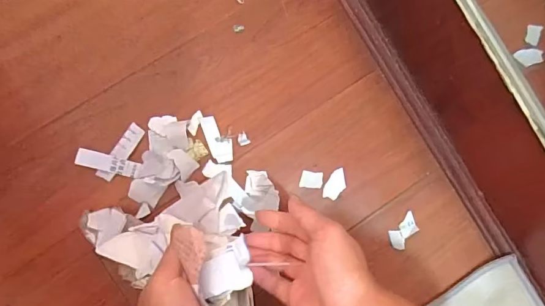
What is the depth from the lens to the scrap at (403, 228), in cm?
45.0
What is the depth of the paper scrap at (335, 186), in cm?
44.4
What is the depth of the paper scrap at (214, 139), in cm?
43.1
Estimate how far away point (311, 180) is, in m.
0.44
